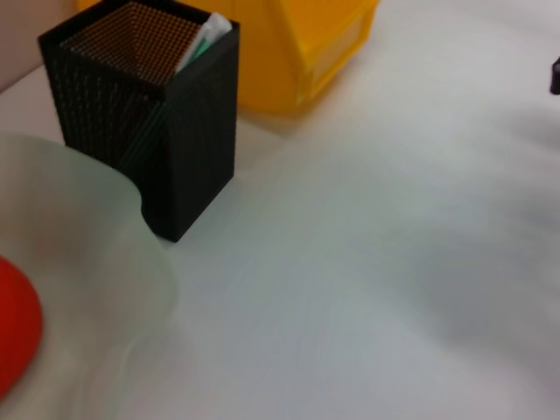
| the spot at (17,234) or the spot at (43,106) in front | the spot at (17,234) |
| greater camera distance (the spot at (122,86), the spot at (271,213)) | the spot at (271,213) |
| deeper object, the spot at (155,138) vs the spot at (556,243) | the spot at (556,243) |
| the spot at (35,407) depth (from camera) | 9.6 inches |
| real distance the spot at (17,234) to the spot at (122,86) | 4.3 inches |
